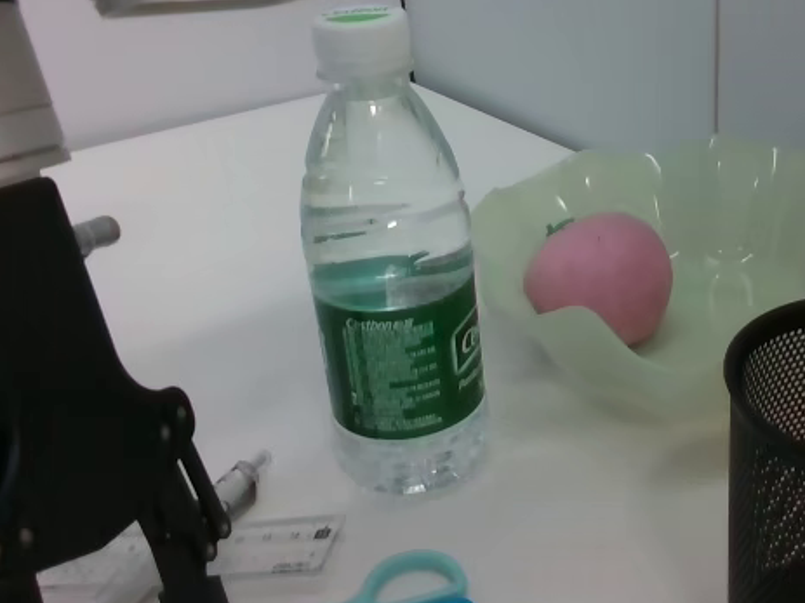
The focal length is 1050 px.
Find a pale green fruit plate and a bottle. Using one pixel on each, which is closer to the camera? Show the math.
Pale green fruit plate: pixel (765, 226), depth ≈ 53.5 cm
Bottle: pixel (383, 205), depth ≈ 35.3 cm
Depths: 35.3 < 53.5
Closer: bottle
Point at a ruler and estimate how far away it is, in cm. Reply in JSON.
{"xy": [294, 544], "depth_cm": 37.6}
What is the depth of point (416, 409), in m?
0.38
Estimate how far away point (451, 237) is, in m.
0.37
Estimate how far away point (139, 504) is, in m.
0.28
